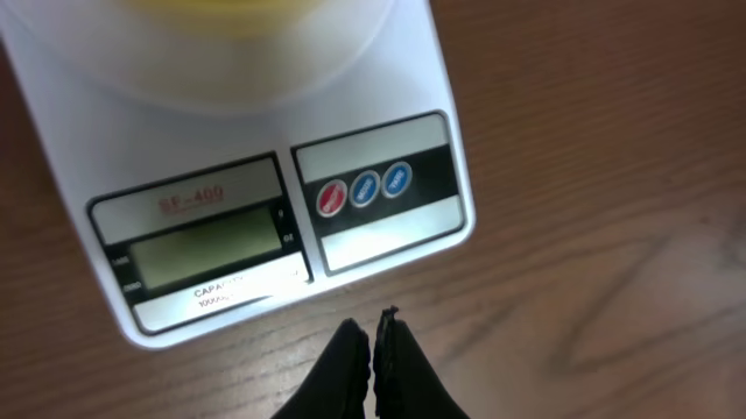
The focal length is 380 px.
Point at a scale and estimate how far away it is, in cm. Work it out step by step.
Position in the image: (254, 191)
Opposite edges: (57, 184), (439, 52)
Size in pixels = √((439 - 57)² + (184 - 52)²) = 404 px
True size ≈ 15.0 cm
Distance from the camera = focal length · true size / size in pixels = 380 · 15.0 / 404 = 14.1 cm
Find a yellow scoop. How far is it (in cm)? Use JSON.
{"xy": [216, 18], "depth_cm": 12.6}
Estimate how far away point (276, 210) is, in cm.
14.8
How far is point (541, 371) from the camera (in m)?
0.206
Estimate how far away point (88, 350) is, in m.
0.150
